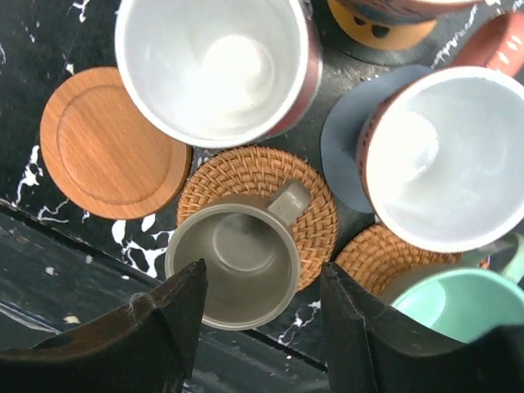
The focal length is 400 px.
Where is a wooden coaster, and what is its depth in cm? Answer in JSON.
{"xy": [117, 164], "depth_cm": 23.8}
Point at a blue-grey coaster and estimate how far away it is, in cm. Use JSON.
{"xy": [357, 103], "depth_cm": 22.8}
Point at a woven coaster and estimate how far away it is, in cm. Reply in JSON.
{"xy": [250, 170], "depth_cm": 23.6}
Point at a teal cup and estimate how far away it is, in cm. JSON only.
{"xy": [462, 298], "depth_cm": 23.8}
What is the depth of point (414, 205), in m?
0.205
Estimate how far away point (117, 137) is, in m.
0.233
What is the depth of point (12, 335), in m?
0.282
